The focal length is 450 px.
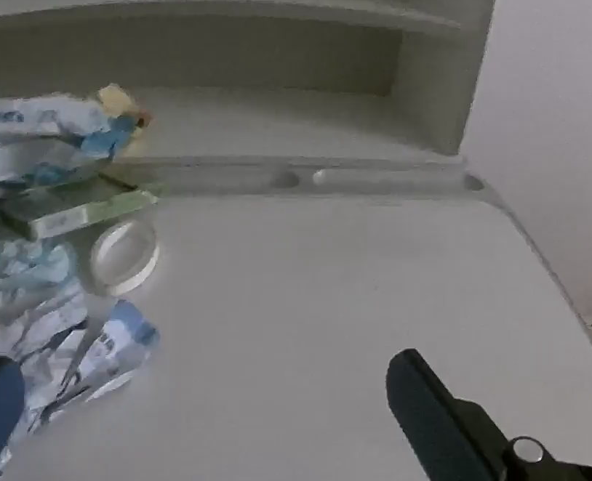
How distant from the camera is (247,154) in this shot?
380mm

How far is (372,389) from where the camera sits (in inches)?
8.70

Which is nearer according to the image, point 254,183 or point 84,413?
point 84,413

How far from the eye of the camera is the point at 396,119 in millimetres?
484

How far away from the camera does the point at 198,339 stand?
0.227m

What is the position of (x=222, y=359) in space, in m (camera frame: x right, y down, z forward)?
(-0.036, 0.061, 0.221)

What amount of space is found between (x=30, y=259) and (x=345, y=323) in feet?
0.589

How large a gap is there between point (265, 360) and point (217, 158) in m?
0.197

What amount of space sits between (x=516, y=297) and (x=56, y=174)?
326 mm

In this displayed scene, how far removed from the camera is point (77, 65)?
425mm

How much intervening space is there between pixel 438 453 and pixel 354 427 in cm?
12.9

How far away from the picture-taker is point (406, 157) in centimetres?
41.9

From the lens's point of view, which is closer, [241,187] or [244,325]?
[244,325]

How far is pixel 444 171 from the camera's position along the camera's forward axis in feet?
1.341

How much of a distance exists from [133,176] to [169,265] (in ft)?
0.339

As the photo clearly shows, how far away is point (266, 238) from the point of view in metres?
0.299

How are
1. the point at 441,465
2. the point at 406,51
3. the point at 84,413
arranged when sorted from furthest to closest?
the point at 406,51 → the point at 84,413 → the point at 441,465

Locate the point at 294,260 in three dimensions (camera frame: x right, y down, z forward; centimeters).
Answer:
(-0.1, 1.3, 28.7)

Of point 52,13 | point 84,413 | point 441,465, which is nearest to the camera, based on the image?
point 441,465

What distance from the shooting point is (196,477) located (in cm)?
17.0

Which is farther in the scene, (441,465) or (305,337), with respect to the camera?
(305,337)

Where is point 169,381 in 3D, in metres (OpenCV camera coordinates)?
(-0.060, 0.070, 0.204)

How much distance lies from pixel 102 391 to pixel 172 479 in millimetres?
52
